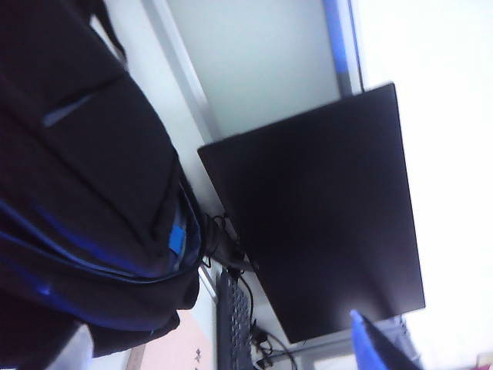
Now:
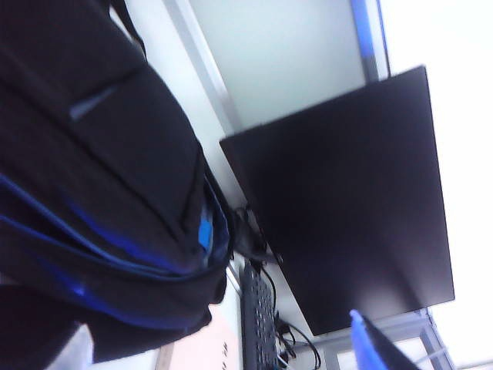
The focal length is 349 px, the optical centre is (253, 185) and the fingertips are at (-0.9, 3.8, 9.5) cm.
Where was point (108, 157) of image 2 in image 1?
[77, 163]
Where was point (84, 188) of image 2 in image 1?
[51, 192]
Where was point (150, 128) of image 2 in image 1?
[124, 134]
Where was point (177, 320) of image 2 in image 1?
[143, 322]
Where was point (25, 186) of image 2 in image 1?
out of view
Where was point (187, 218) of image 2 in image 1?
[158, 224]
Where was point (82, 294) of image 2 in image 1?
[48, 294]
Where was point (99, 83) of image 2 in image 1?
[76, 91]
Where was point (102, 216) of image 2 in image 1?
[68, 219]
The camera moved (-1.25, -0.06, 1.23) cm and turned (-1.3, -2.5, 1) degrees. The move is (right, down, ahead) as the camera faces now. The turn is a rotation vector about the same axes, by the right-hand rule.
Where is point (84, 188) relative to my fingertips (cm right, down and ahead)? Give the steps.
In image 1: (51, 192)
Lens distortion: small, but there's too little parallax to triangulate reliably
Depth by eye ≈ 16.6 cm
Right of the camera = (x - centre x) · depth / focal length = (84 - 253) · 16.6 / 349 = -8.0 cm
Down from the camera = (y - centre y) · depth / focal length = (188 - 185) · 16.6 / 349 = 0.1 cm
From the fingertips = (right, down, depth) - fingertips = (-8.0, 0.1, 16.6) - (-0.9, 3.8, 9.5) = (-7.1, -3.7, 7.1) cm
Between the fingers? no
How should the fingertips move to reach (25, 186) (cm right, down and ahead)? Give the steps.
In image 1: out of view, so can't triangulate
Depth by eye ≈ 15.2 cm
Right of the camera = (x - centre x) · depth / focal length = (25 - 253) · 15.2 / 349 = -9.9 cm
Down from the camera = (y - centre y) · depth / focal length = (186 - 185) · 15.2 / 349 = 0.0 cm
From the fingertips = (right, down, depth) - fingertips = (-9.9, 0.0, 15.2) - (-0.9, 3.8, 9.5) = (-9.0, -3.8, 5.7) cm
Between the fingers? no
